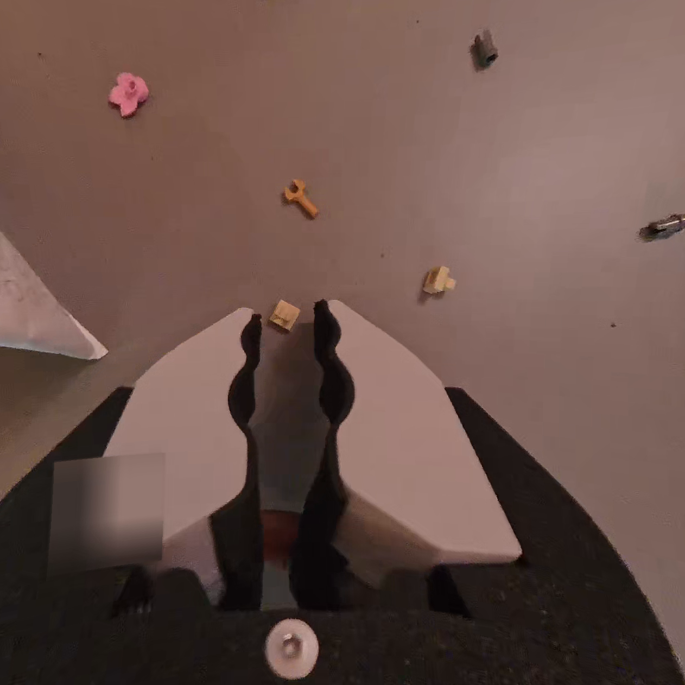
farther item, the spot at column 191, row 344 vs the spot at column 112, row 362: The spot at column 112, row 362.
farther item, the spot at column 464, row 194 vs the spot at column 188, row 560: The spot at column 464, row 194.
farther item, the spot at column 341, row 381 vs the spot at column 641, row 101: The spot at column 641, row 101.
the spot at column 5, row 321 camera distance: 0.10 m.
